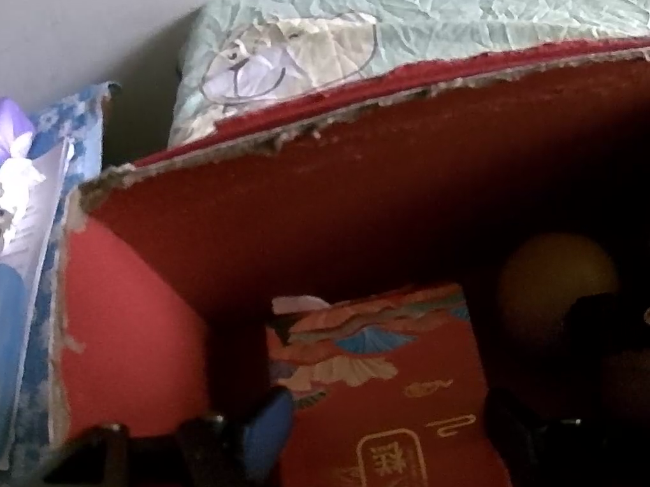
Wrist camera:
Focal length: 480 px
Question: How long is the orange ball at x=556, y=269?
Answer: 5.3cm

Question: Please tell me the depth of the red cardboard box at x=417, y=174 as seen from the camera.
Answer: 16.2cm

Question: depth from camera for the orange ball at x=556, y=269
Answer: 18.3cm

